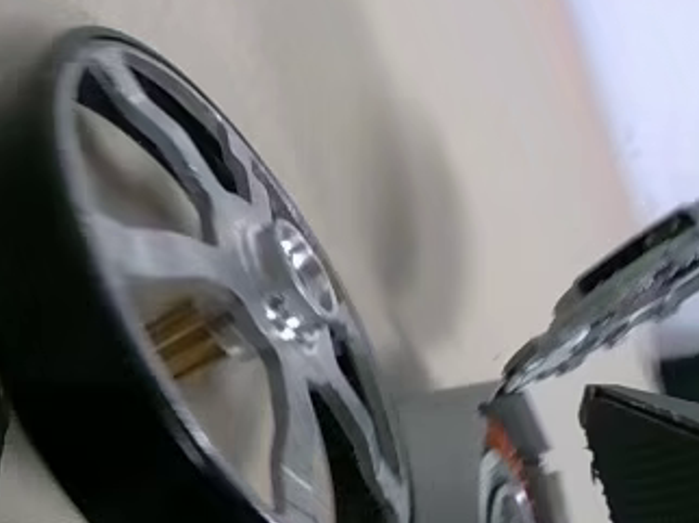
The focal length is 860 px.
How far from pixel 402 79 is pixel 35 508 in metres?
0.199

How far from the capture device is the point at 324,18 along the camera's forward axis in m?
0.224

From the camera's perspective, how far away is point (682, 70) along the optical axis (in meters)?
0.780

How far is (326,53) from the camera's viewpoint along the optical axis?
0.727 feet

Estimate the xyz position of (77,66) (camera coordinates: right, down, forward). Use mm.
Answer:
(-35, -25, 108)

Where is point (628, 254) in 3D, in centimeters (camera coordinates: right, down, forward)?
(5.8, -0.1, 19.0)

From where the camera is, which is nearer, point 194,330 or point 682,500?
point 682,500

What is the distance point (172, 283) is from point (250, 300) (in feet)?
0.057

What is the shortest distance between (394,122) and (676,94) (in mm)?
611

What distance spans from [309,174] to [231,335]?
8.4 centimetres

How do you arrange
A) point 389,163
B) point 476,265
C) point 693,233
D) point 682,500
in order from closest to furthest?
point 682,500 → point 693,233 → point 389,163 → point 476,265

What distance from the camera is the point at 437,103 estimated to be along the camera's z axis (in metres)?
0.298

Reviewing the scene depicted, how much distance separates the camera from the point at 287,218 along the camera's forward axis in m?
0.147

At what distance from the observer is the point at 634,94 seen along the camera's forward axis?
0.802 m

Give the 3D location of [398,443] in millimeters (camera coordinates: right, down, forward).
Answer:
(8, 31, 145)

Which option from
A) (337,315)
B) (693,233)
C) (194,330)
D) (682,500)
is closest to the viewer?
(682,500)

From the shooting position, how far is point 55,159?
0.090m

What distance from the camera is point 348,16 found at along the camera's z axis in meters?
0.240

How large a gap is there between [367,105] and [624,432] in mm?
158

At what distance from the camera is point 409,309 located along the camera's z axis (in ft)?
0.794

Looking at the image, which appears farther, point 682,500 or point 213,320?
point 213,320

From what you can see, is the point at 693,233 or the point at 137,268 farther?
the point at 693,233

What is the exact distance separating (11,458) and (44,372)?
0.69 inches
